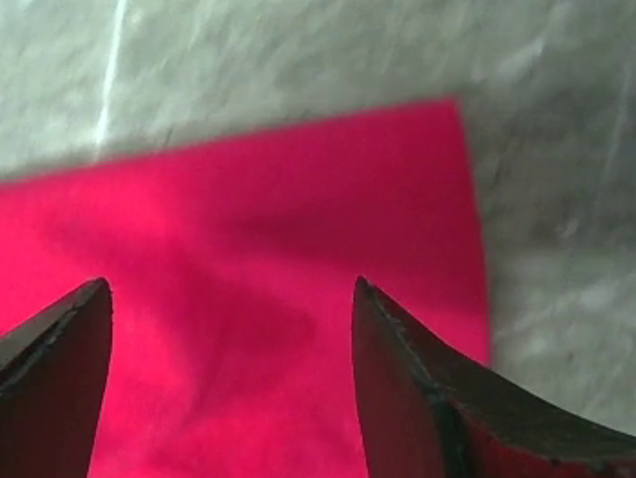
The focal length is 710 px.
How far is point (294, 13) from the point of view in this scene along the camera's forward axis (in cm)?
16.6

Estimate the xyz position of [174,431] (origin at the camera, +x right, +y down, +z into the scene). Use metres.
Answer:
(-0.040, 0.053, 0.196)

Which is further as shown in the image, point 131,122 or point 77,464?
point 131,122

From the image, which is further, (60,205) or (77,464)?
(60,205)

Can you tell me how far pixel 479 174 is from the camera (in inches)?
7.13

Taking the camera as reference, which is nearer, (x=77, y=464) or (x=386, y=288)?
(x=77, y=464)

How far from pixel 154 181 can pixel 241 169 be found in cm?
2.3

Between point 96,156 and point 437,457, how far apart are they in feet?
0.428

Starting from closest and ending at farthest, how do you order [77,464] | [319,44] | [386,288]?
[77,464] < [319,44] < [386,288]

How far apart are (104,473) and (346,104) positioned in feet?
0.400

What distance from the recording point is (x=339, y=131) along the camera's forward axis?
176mm

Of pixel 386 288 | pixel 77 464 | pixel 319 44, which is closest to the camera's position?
pixel 77 464

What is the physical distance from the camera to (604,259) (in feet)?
0.621

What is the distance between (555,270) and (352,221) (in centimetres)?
5.4

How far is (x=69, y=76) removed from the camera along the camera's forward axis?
6.76 inches

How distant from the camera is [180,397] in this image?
192mm

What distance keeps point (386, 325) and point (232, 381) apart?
88 millimetres

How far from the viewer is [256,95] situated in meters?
0.173

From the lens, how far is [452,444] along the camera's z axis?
7.7 centimetres

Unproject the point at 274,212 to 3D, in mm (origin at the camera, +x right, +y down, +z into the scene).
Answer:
(-11, -7, 183)

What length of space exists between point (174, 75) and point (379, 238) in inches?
2.60

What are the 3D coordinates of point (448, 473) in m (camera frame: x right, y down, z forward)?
(0.013, 0.024, 0.076)

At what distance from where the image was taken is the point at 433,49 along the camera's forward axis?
6.66 inches
